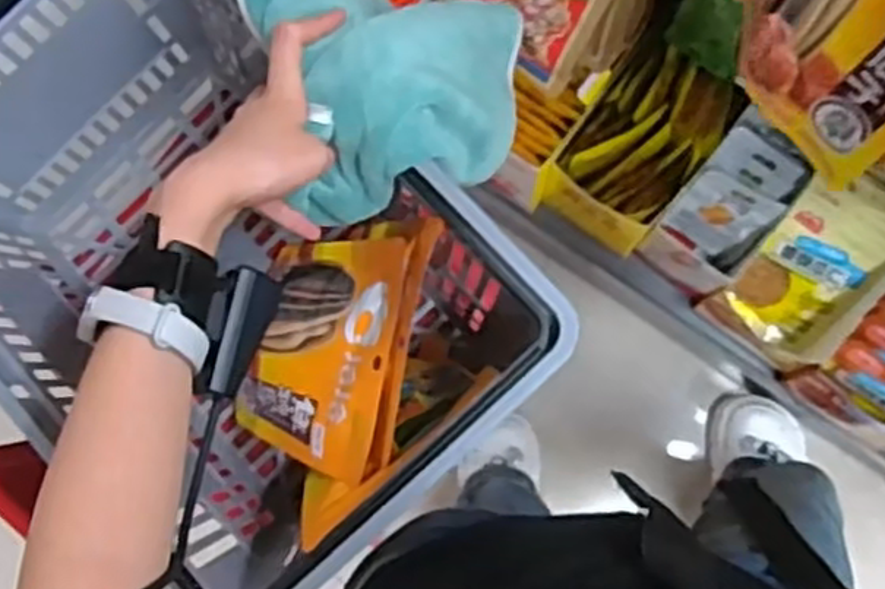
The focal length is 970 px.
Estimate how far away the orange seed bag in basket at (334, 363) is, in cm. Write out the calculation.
Edges: (397, 237), (310, 469)
Real span: about 16.6 cm
Span in pixels = sqrt((397 - 310)^2 + (469 - 237)^2) = 248 px
Distance = focal length * real span / span in pixels = 970 * 16.6 / 248 = 64.9 cm
